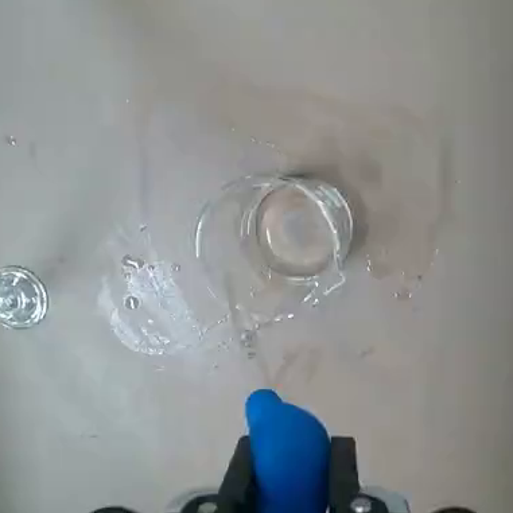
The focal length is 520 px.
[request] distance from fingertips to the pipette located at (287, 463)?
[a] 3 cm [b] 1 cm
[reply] [a] 3 cm
